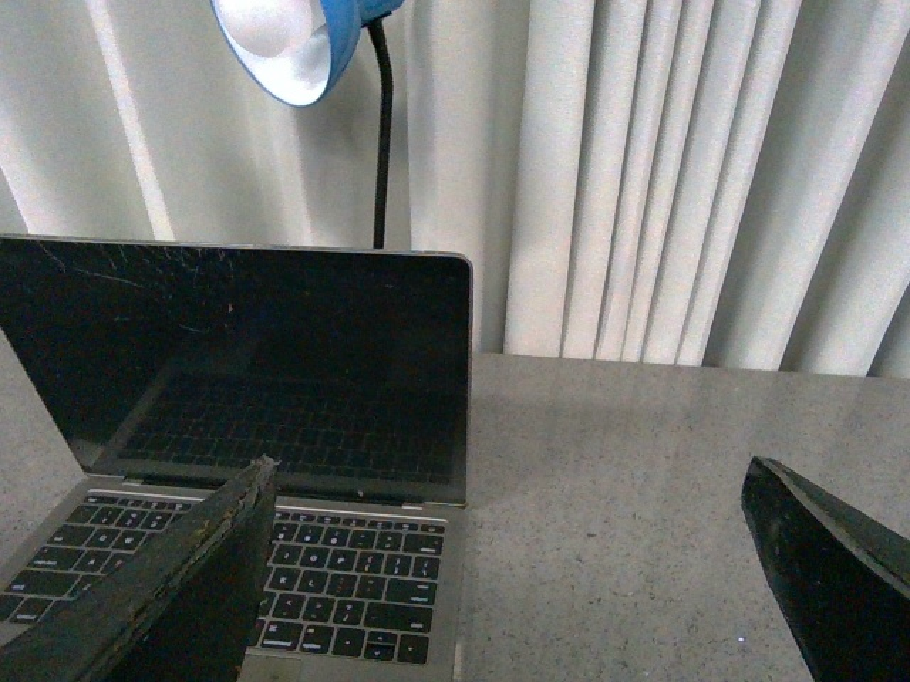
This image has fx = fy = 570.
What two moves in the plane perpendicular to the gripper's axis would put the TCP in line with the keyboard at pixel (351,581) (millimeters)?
Go 76 millimeters left and 245 millimeters down.
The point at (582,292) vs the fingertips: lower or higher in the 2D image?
In the 2D image, the point at (582,292) appears higher than the fingertips.
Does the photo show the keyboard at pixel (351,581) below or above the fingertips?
The keyboard at pixel (351,581) appears below the fingertips in the photo.
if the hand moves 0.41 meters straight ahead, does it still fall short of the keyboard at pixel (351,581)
no
